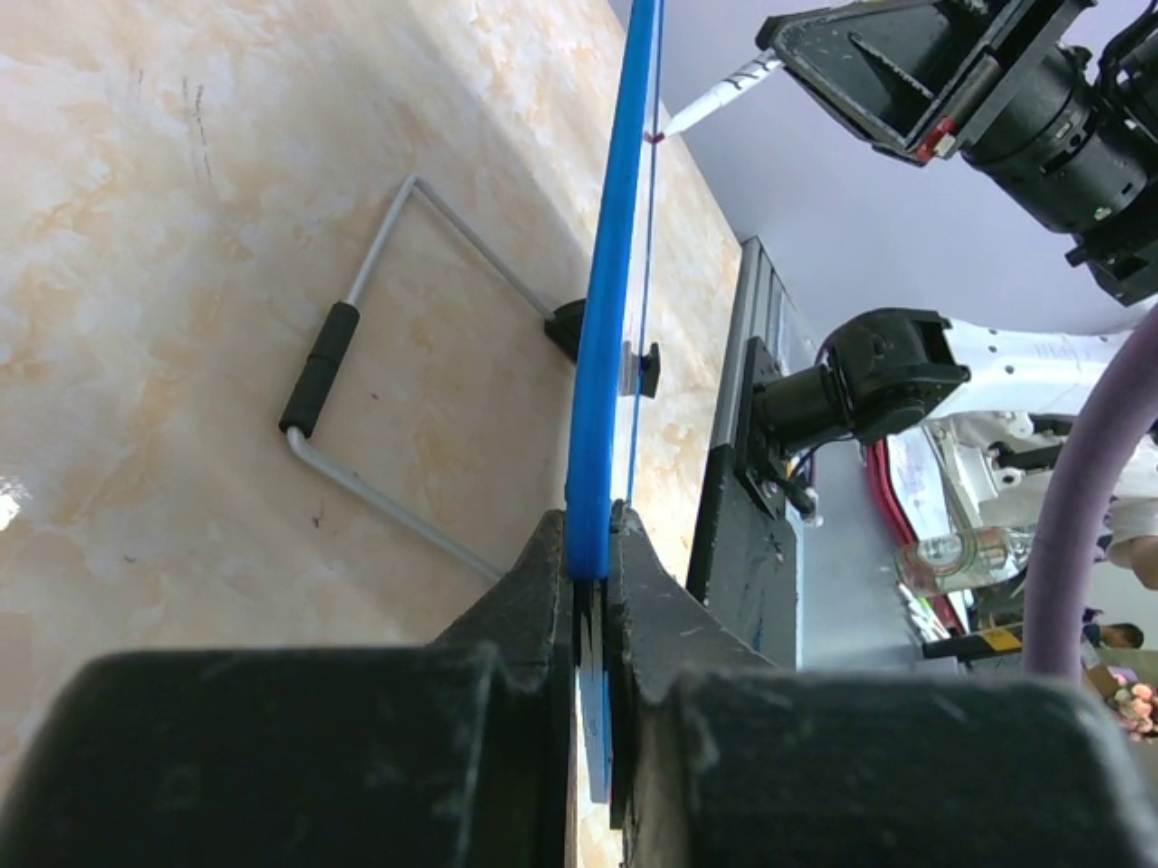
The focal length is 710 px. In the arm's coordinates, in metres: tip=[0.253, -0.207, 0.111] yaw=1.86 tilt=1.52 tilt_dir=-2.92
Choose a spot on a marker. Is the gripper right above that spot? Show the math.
Marker: at (766, 64)
Spot straight below the gripper: (312, 629)
Offset right in the picture ≈ 0.073 m
Offset up in the picture ≈ 0.254 m
Picture right, in the arm's axes = (cos(yaw), sin(yaw)) = (cos(1.86), sin(1.86)) = (-0.285, 0.958)
Picture up, in the arm's axes = (-sin(yaw), cos(yaw)) = (-0.958, -0.285)
Move = offset right · picture right + offset up · picture up = 0.073 · (-0.285, 0.958) + 0.254 · (-0.958, -0.285) = (-0.264, -0.002) m
Goal = tip + move = (0.253, -0.207) + (-0.264, -0.002) = (-0.011, -0.209) m
Distance to move = √((-0.264)² + (-0.002)²) = 0.264 m
Lined up (within 0.02 m)? 0.264 ≥ 0.02, so no
